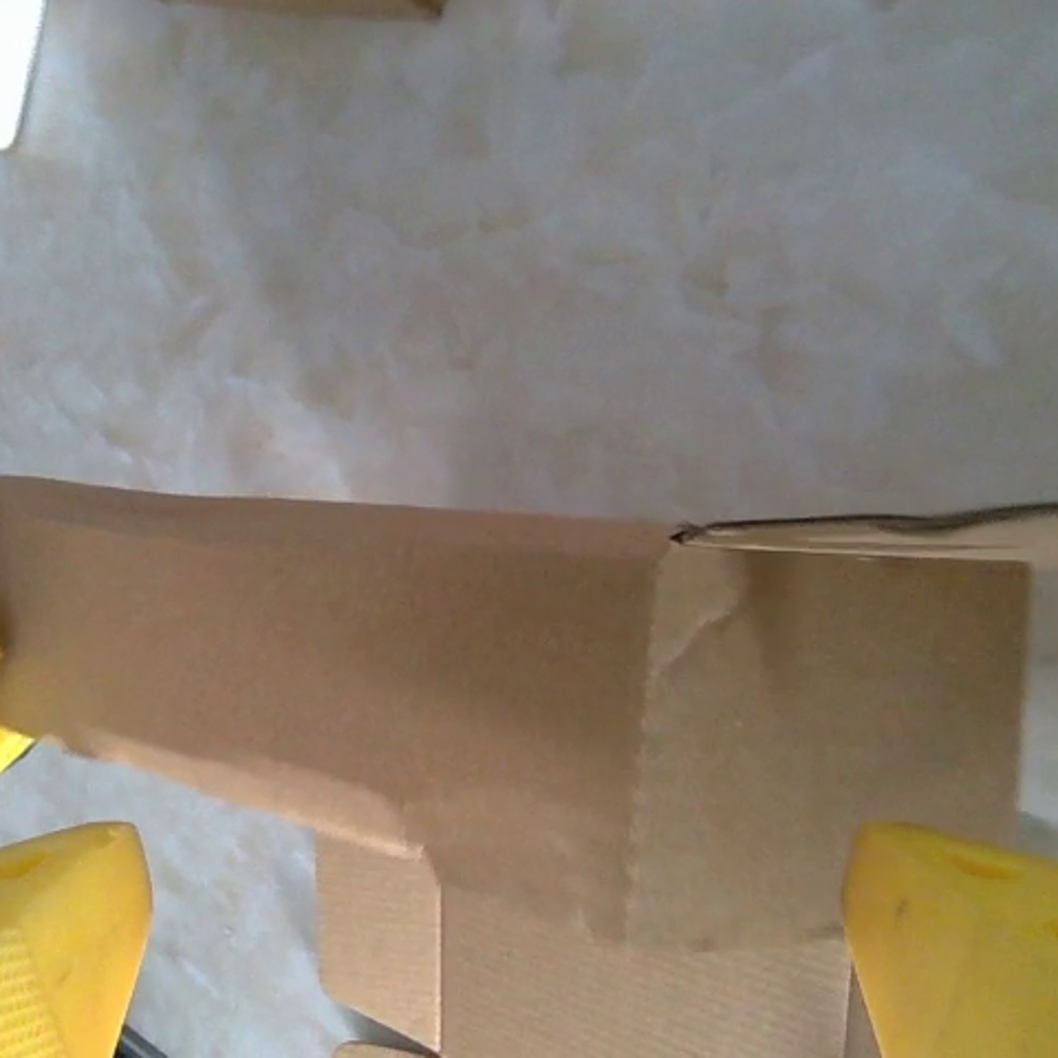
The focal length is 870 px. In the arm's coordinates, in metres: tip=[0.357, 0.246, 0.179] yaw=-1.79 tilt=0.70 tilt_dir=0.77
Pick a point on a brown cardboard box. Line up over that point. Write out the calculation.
Brown cardboard box: at (587, 754)
Spot straight below the gripper: (553, 828)
Error right in the image ≈ 0.004 m
Error up in the image ≈ 0.010 m
Image right, in the arm's axes = (cos(yaw), sin(yaw)) = (cos(-1.79), sin(-1.79)) = (-0.217, -0.976)
Image up, in the arm's axes = (-sin(yaw), cos(yaw)) = (0.976, -0.217)
Move = error right · image right + error up · image up = 0.004 · (-0.217, -0.976) + 0.010 · (0.976, -0.217) = (0.009, -0.006) m
Goal = tip + move = (0.357, 0.246) + (0.009, -0.006) = (0.366, 0.240) m
Length of the move = √(0.009² + (-0.006)²) = 0.011 m
Lined up to begin with (within 0.02 m)? 0.011 < 0.02, so yes
